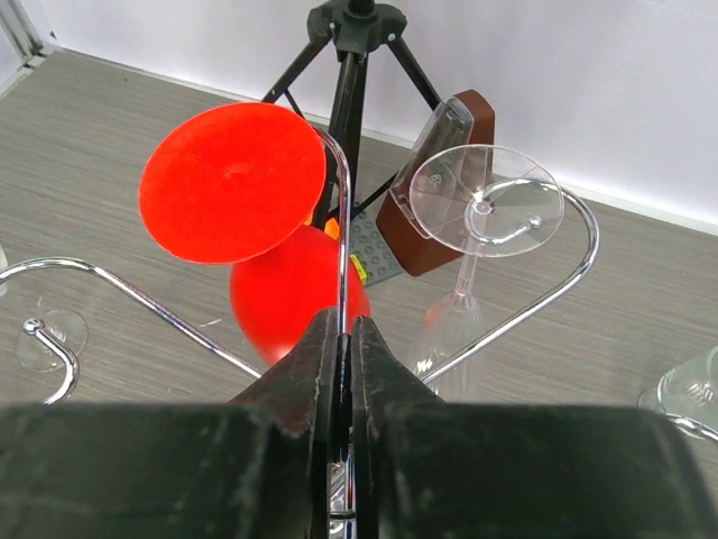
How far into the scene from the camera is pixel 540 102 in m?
0.595

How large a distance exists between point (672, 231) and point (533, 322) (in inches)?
10.15

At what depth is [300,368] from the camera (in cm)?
9.8

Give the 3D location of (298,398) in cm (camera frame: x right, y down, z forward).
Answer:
(-1.0, 2.2, 8.3)

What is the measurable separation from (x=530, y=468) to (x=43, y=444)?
0.033 metres

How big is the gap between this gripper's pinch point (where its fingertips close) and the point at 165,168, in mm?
102

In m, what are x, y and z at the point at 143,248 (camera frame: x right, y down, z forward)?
(-0.253, -0.024, 0.562)

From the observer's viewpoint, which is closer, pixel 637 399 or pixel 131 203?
pixel 637 399

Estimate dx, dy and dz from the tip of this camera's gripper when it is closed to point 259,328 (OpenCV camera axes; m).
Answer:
(-0.051, 0.015, 0.120)

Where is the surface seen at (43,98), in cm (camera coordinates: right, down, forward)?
(-45.0, -24.3, 67.9)

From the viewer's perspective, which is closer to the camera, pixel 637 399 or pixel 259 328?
pixel 259 328

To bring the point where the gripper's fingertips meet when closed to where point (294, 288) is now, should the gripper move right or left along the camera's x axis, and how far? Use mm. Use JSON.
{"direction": "left", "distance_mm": 30}

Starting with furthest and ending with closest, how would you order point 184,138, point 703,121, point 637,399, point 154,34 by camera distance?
point 154,34 > point 703,121 > point 637,399 > point 184,138

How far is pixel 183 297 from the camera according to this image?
533 mm

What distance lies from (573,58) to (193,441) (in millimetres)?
619

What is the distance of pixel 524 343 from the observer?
1.758 ft

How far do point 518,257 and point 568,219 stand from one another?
101mm

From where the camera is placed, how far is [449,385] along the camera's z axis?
0.503 m

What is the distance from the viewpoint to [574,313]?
560 millimetres

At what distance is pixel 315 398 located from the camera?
8.3 centimetres

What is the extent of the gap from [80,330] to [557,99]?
601 mm

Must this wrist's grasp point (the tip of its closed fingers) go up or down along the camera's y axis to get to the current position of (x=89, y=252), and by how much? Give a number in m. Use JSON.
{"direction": "up", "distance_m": 0.037}

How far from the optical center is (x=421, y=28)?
565 mm

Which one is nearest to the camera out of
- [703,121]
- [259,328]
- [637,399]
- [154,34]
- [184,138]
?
[184,138]

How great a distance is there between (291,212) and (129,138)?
57.2 cm

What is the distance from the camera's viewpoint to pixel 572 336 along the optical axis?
54.5 centimetres

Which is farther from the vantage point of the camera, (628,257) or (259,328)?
(628,257)
